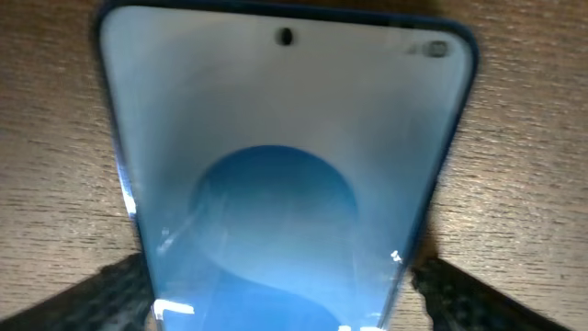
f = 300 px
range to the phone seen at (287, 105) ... 7 cm.
